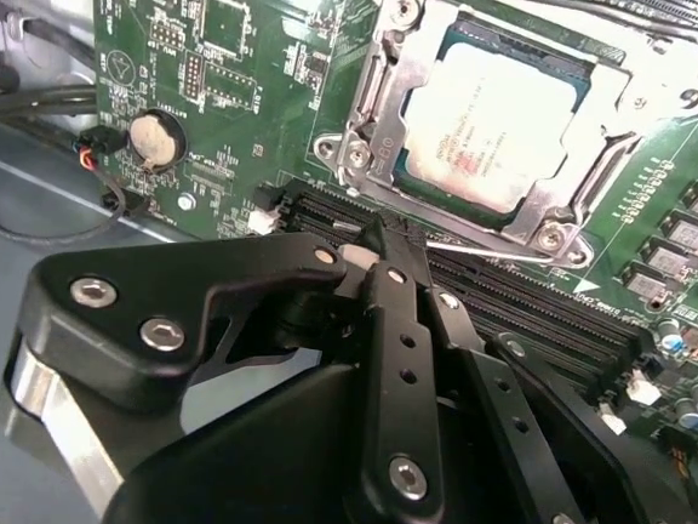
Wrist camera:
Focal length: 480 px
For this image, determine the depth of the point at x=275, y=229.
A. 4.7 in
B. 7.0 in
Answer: B. 7.0 in
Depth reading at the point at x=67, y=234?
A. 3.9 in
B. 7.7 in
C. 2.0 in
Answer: B. 7.7 in
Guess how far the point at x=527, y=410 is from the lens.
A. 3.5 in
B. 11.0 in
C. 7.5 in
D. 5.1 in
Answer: A. 3.5 in
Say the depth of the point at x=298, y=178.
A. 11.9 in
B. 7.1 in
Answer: B. 7.1 in
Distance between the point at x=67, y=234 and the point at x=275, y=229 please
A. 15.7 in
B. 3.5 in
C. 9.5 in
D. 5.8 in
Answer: B. 3.5 in
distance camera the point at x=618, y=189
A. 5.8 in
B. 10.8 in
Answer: A. 5.8 in
